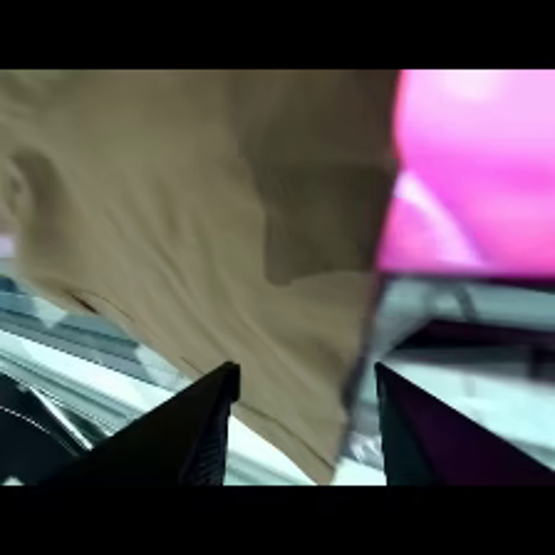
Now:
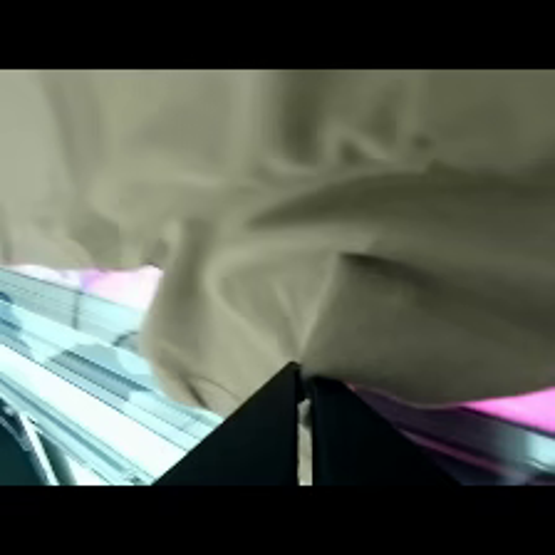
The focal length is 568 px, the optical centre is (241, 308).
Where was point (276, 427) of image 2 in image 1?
on the gripper
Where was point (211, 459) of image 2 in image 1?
on the gripper
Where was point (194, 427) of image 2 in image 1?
[143, 353]
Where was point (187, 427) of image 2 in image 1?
[139, 355]
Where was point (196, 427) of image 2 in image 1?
[145, 353]
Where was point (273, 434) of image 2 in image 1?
on the gripper
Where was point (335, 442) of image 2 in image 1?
on the gripper
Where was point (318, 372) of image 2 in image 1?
on the gripper
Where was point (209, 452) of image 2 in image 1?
on the gripper
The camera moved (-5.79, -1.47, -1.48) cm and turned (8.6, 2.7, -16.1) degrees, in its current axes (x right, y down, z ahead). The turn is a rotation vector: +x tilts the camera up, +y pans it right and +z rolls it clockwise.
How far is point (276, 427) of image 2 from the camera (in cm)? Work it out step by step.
In image 1: it moves with the camera, so can't triangulate
Depth ~ 12.2 cm
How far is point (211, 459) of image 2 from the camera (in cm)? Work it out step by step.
In image 1: it moves with the camera, so can't triangulate
Depth ~ 10.7 cm
